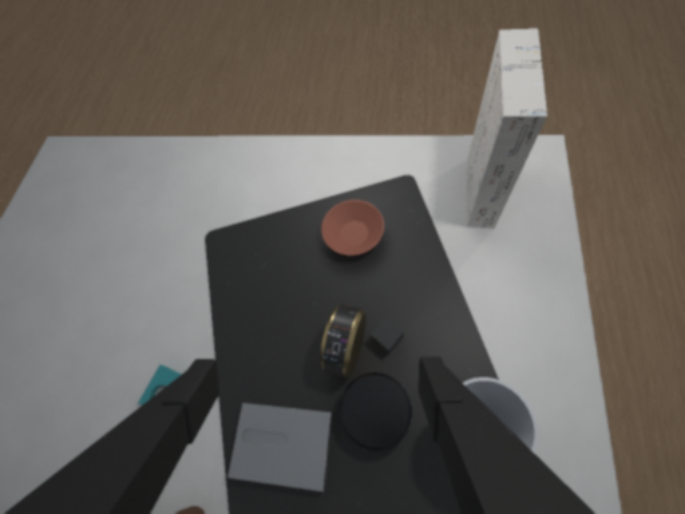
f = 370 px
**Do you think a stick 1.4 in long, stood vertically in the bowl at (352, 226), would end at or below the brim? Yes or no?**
No.

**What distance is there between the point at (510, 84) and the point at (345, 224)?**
About 11.3 in.

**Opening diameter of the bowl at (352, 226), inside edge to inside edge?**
About 3.5 in.

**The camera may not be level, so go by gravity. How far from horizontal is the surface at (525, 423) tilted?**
About 82 degrees.

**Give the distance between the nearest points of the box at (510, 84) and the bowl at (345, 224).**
About 4.8 in.

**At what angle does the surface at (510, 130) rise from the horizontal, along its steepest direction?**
About 90 degrees.

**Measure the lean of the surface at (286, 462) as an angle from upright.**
About 90 degrees.

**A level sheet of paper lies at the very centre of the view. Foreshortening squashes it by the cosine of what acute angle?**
About 26 degrees.

